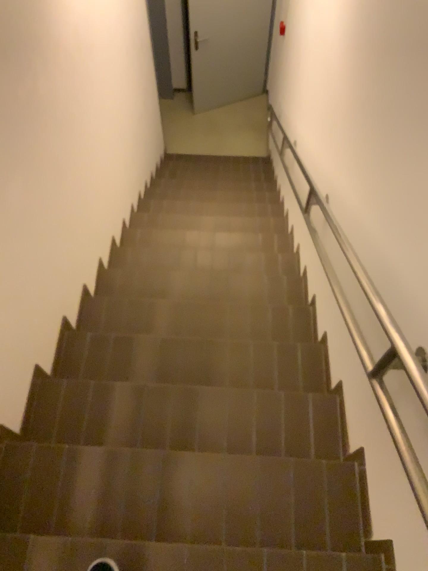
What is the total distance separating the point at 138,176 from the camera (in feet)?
13.1

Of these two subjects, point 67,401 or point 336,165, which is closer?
point 67,401

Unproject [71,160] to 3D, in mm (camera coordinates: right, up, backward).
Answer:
(-652, 548, -2203)

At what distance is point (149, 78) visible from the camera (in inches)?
177

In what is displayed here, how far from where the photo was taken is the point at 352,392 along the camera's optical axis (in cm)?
164

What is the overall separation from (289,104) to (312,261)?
5.14 feet

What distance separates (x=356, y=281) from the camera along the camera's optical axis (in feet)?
5.79

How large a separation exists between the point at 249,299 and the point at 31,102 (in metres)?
1.44

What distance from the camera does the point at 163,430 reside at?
1.76 meters

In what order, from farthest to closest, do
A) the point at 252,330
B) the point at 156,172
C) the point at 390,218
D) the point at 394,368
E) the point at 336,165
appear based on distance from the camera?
the point at 156,172 → the point at 252,330 → the point at 336,165 → the point at 390,218 → the point at 394,368

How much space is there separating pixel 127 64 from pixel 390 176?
104 inches

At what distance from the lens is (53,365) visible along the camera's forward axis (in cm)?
202

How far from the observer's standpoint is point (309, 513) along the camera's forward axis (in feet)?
4.87

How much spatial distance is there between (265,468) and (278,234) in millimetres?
2134

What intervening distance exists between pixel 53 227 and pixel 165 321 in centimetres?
74

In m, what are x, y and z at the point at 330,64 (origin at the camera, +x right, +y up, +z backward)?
(0.54, 1.00, -2.23)

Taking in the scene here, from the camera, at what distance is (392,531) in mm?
1227

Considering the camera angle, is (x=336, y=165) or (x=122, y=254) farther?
(x=122, y=254)

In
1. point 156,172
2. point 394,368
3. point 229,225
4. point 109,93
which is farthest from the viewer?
point 156,172

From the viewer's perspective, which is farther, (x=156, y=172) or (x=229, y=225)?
(x=156, y=172)

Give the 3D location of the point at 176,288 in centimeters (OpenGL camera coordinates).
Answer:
(-21, -5, -271)

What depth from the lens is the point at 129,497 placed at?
1505 mm

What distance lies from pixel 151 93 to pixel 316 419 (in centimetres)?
374
